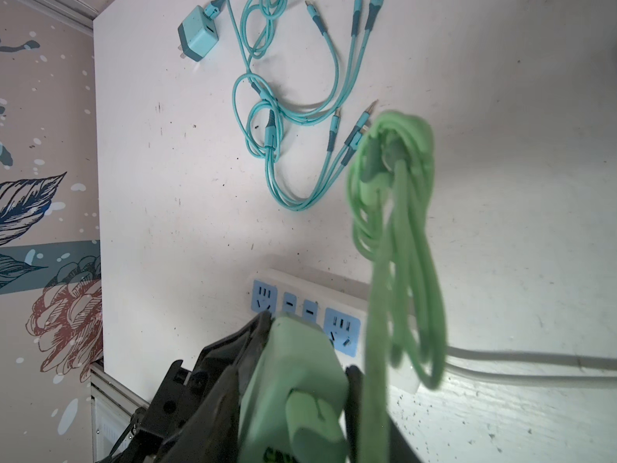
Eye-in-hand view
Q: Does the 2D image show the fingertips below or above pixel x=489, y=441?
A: The fingertips appear above pixel x=489, y=441 in the 2D image.
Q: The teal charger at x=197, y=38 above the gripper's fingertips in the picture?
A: Yes.
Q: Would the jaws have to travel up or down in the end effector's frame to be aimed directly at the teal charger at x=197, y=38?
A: Move up.
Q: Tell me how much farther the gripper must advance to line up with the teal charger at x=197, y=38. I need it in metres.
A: Estimated 0.343 m.
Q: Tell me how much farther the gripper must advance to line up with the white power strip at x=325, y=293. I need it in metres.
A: Estimated 0.142 m.
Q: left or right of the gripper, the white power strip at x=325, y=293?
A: Easy: right.
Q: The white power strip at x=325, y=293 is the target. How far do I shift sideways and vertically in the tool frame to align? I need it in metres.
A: You'd move 0.037 m right and 0.081 m down.
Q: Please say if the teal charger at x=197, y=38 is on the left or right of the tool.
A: It's left for the teal charger at x=197, y=38.
